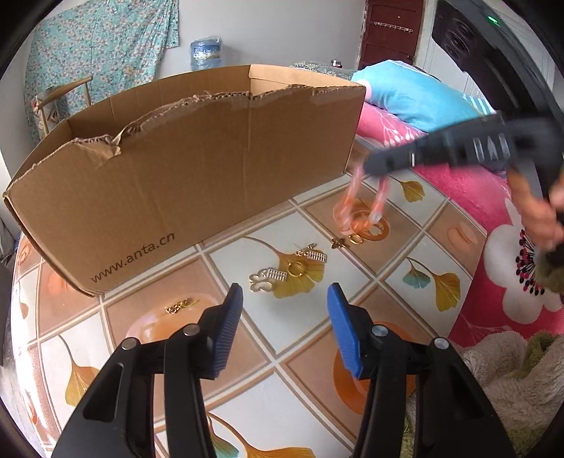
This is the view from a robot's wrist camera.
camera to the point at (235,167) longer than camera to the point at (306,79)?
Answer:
No
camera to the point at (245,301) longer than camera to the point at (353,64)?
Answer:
No
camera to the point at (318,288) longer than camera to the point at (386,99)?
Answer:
No
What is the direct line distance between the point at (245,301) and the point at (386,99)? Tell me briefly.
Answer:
Roughly 21.1in.
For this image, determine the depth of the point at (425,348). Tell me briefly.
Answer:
I'd say 2.5in.
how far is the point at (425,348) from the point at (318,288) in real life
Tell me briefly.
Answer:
Roughly 3.7in.
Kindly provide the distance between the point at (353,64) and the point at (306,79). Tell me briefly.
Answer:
roughly 115.5in
